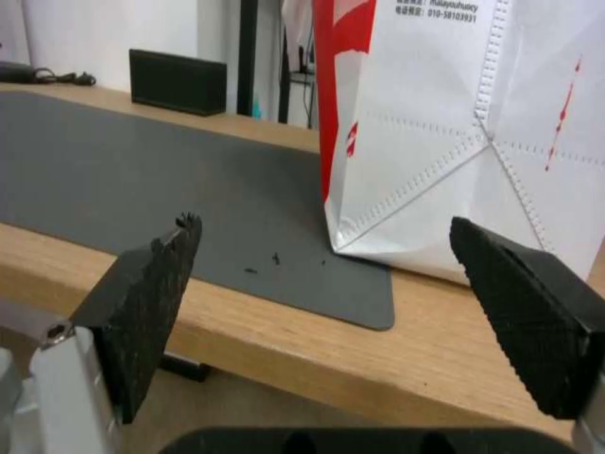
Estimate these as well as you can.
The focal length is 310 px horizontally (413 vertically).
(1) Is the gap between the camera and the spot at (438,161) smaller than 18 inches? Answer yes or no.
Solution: yes
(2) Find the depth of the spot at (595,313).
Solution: 2.8 inches
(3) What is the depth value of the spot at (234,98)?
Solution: 41.4 inches
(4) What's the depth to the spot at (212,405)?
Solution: 43.5 inches
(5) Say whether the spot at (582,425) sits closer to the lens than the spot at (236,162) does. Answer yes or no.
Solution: yes
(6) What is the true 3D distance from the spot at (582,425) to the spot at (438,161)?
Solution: 7.4 inches
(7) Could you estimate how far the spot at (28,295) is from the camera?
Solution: 8.7 inches
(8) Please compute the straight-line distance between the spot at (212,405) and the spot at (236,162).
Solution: 34.6 inches
